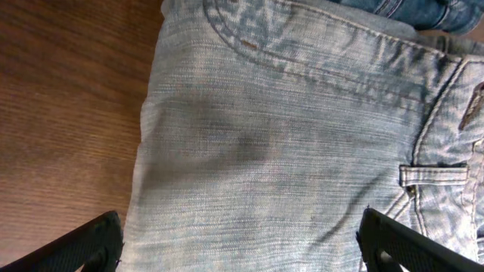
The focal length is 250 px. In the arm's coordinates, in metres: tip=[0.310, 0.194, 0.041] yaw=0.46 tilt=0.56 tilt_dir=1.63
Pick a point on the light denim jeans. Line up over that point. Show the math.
Light denim jeans: pixel (313, 112)
Where the gripper would land: (228, 208)
Error right in the picture ≈ 0.045 m
Error up in the picture ≈ 0.048 m
Picture right, in the arm's axes = (cos(yaw), sin(yaw)) = (cos(0.46), sin(0.46)) = (0.896, 0.444)
Picture up, in the arm's axes = (-sin(yaw), cos(yaw)) = (-0.444, 0.896)
Move = error right × picture right + error up × picture up = 0.045 × (0.896, 0.444) + 0.048 × (-0.444, 0.896) = (0.019, 0.063) m
New position = tip + move = (0.310, 0.194) + (0.019, 0.063) = (0.329, 0.257) m
Length of the move = √(0.019² + 0.063²) = 0.066 m
Lined up already (within 0.02 m)? 0.066 ≥ 0.02, so no
